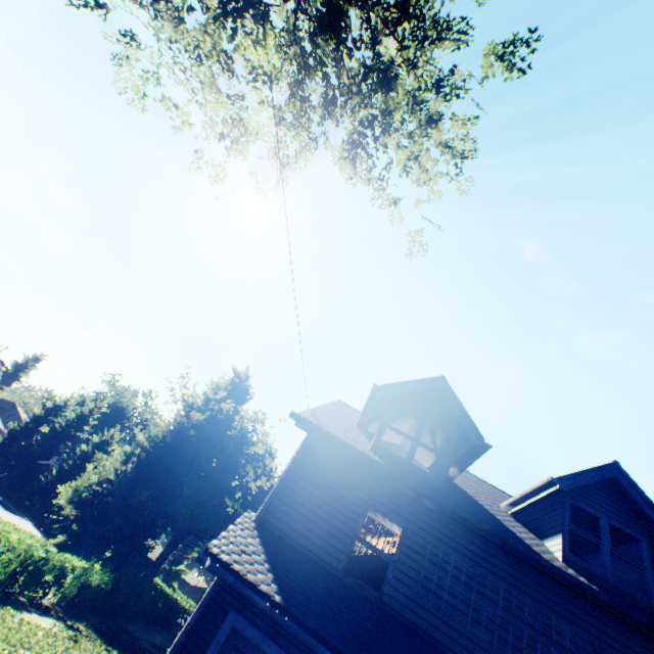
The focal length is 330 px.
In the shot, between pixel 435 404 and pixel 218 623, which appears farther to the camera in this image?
pixel 435 404

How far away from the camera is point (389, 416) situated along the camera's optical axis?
9.66m

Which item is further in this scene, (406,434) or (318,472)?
(406,434)

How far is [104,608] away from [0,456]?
33.5 metres

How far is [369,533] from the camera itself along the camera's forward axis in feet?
38.7

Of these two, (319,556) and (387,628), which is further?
(319,556)

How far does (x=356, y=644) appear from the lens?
17.3 feet

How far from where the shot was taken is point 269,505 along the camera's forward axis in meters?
7.40

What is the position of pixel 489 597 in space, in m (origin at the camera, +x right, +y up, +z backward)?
(3.40, -5.63, -6.81)

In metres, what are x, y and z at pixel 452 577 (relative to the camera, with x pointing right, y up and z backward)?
(2.66, -5.33, -6.95)

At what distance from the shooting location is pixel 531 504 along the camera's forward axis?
30.3 ft

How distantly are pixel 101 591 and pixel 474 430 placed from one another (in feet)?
82.7

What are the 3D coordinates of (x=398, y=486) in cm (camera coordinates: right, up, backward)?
(175, -394, -806)

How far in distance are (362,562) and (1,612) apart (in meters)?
12.6

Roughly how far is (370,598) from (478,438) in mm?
4712

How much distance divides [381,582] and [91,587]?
58.2ft

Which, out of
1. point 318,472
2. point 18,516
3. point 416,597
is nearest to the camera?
point 416,597

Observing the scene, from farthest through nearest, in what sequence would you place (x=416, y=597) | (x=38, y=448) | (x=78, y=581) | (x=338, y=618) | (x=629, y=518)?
(x=38, y=448) > (x=78, y=581) > (x=629, y=518) > (x=416, y=597) > (x=338, y=618)

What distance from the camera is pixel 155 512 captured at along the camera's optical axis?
108 feet

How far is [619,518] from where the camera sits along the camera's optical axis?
28.1 ft

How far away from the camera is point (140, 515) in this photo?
1221 inches

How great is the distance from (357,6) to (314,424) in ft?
27.5

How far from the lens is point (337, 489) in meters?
7.84
